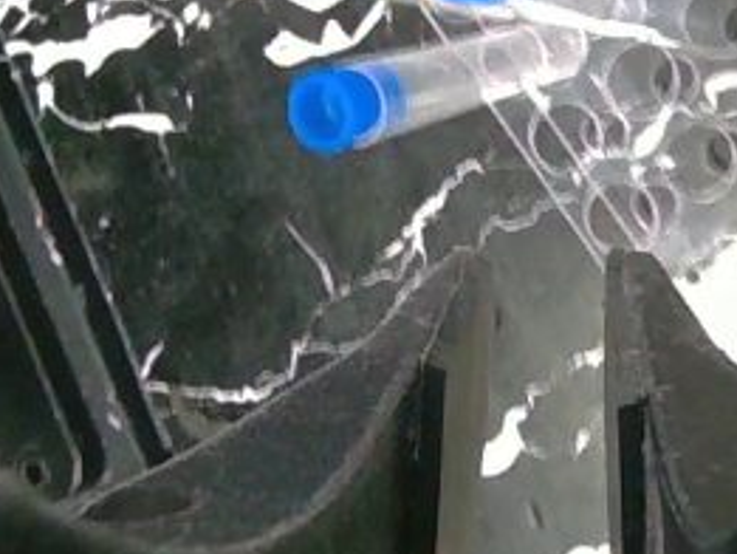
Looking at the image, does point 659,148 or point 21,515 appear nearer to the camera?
point 21,515

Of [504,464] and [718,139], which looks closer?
[718,139]

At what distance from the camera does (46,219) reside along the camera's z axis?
1.122 feet

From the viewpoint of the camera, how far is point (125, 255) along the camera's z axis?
327 millimetres

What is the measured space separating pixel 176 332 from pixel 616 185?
4.78 inches

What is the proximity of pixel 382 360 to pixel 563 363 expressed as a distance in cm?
17.3

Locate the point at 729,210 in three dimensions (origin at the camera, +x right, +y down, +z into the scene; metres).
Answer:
(0.076, -0.014, 0.251)

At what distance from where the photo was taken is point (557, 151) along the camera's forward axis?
0.880 ft

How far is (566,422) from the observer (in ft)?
0.91

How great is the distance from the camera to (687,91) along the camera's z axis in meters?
0.25

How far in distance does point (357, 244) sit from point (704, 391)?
204 millimetres

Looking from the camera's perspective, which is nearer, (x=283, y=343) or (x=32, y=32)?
(x=283, y=343)

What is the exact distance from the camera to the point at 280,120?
0.30 metres

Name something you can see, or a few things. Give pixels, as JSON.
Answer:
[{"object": "clear rack", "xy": [732, 12]}]

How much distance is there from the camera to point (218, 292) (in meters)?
0.32

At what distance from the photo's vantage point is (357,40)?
0.29 m

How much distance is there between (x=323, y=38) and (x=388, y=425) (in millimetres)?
210

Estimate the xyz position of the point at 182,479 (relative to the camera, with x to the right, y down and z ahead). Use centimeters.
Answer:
(-1.1, 1.3, 8.5)
